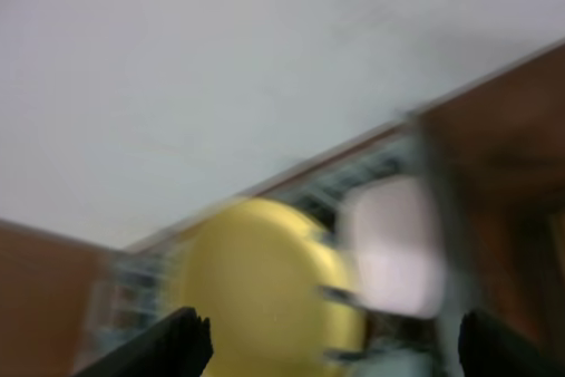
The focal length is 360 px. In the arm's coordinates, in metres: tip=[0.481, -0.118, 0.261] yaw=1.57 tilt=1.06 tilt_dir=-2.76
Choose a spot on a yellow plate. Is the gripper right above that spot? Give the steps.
Yellow plate: pixel (260, 262)
Going straight down, the gripper lands at: (505, 372)
Gap right in the picture: about -0.178 m
Gap up in the picture: about 0.092 m
Picture right, in the arm's axes = (cos(yaw), sin(yaw)) = (cos(1.57), sin(1.57)) = (0.001, 1.000)
Picture up, in the arm's axes = (-sin(yaw), cos(yaw)) = (-1.000, 0.001)
Move = gap right * picture right + gap up * picture up = -0.178 * (0.001, 1.000) + 0.092 * (-1.000, 0.001) = (-0.092, -0.178) m
Target = tip + move = (0.481, -0.118) + (-0.092, -0.178) = (0.389, -0.296) m
Length of the move = sqrt((-0.092)^2 + (-0.178)^2) = 0.200 m
Lined up (within 0.02 m)? 0.200 >= 0.02, so no
